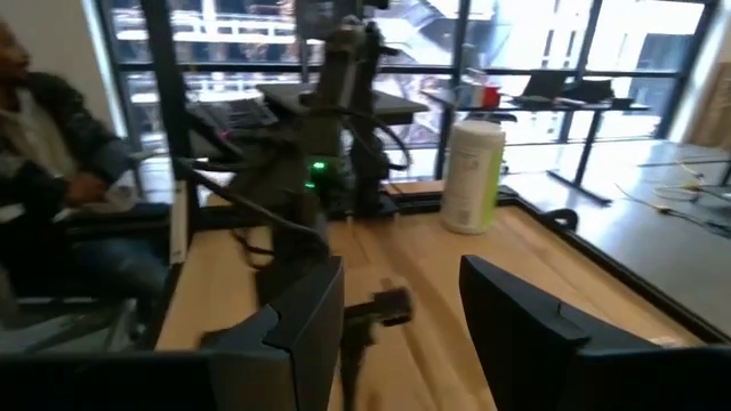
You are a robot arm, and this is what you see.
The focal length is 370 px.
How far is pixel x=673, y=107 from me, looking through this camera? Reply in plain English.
From the look of it, pixel x=673, y=107 is 182.6 inches from the camera.
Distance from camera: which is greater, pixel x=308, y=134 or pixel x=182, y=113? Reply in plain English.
Comparing pixel x=182, y=113 and pixel x=308, y=134, the more distant object is pixel x=182, y=113.
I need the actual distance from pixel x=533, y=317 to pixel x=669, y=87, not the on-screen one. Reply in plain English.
A straight line from pixel x=533, y=317 to pixel x=669, y=87 would be 236.1 inches long.
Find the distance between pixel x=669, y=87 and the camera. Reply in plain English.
From the viewpoint of this photo, pixel x=669, y=87 is 179.6 inches away.
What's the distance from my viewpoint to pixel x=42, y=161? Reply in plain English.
The depth of pixel x=42, y=161 is 46.7 inches.
